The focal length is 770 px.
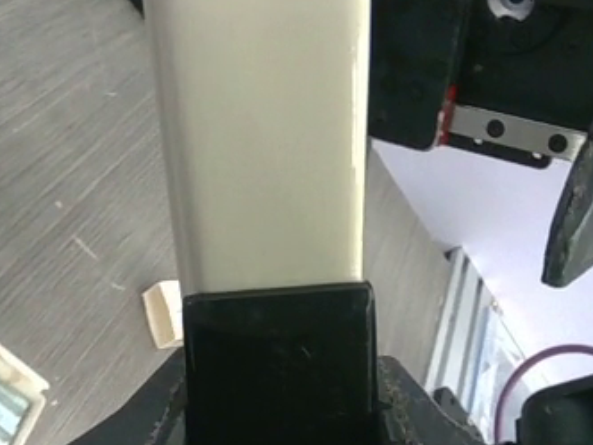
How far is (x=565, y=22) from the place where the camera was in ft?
0.77

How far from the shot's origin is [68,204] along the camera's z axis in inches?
15.51

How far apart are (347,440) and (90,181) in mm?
329

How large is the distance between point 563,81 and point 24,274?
0.24 meters

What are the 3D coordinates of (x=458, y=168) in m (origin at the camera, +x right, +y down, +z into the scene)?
(0.160, -0.052, 0.769)

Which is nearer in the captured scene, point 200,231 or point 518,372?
point 200,231

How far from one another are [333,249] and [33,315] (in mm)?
272

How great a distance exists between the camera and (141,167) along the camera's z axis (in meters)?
0.45

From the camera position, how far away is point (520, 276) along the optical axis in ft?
2.67

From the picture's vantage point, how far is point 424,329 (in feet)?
2.19

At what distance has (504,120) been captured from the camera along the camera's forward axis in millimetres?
244

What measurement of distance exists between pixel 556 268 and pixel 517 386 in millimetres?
660

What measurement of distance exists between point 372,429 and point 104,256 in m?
0.31

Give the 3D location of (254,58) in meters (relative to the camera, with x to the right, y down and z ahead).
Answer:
(-0.005, -0.020, 0.098)

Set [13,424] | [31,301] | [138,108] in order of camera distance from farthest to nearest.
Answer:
[138,108] → [31,301] → [13,424]

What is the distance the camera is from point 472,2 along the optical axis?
0.794 ft

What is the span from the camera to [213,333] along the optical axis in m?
0.11

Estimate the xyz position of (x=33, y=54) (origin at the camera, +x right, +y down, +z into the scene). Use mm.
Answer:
(-141, -89, 419)

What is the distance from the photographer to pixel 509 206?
2.542ft

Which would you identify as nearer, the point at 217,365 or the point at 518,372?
the point at 217,365

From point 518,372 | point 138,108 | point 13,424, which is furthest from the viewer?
point 518,372

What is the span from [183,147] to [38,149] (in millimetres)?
315
